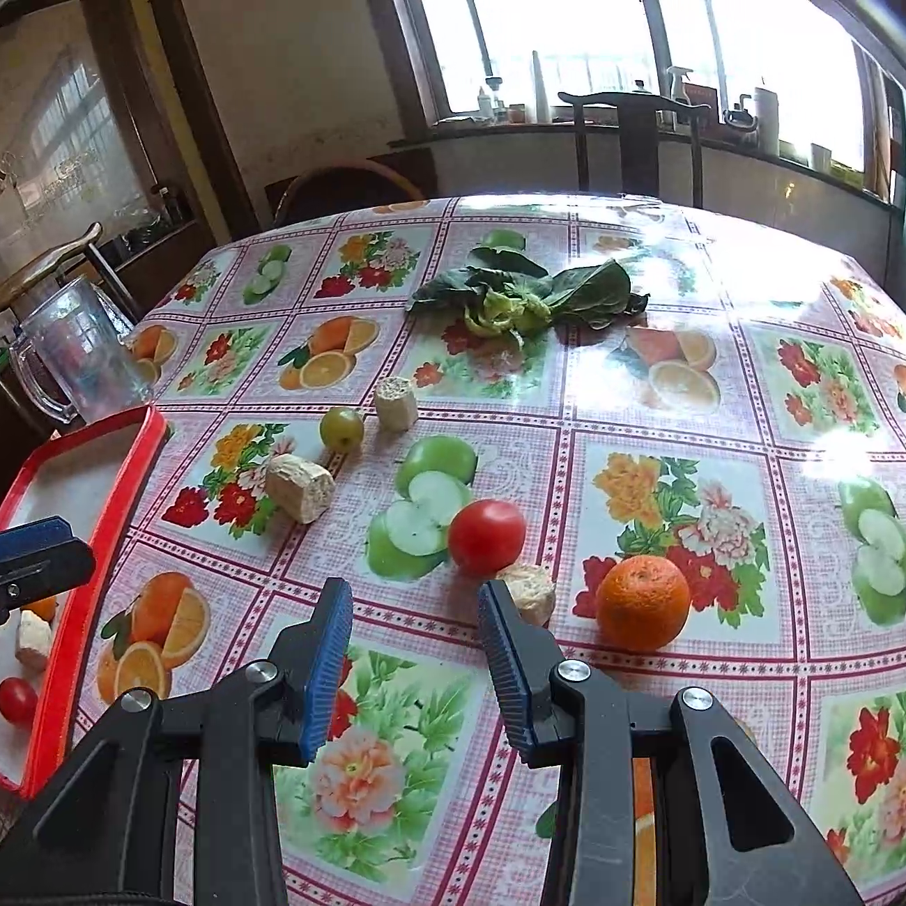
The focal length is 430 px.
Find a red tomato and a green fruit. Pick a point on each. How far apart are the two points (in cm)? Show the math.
Red tomato: pixel (486, 536), depth ≈ 16.2 cm
Green fruit: pixel (447, 454), depth ≈ 22.7 cm
Gap across the image ≈ 3.6 cm
Depth gap = 22.7 - 16.2 = 6.5 cm
Distance = sqrt(gap across the image^2 + depth gap^2) = sqrt(3.6^2 + 6.5^2) = 7.4 cm
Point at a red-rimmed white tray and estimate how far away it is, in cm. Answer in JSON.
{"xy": [87, 476], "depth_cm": 30.4}
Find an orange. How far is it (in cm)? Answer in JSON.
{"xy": [645, 592], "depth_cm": 12.5}
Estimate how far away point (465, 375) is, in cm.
26.5
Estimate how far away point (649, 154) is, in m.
0.825
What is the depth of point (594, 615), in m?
0.154
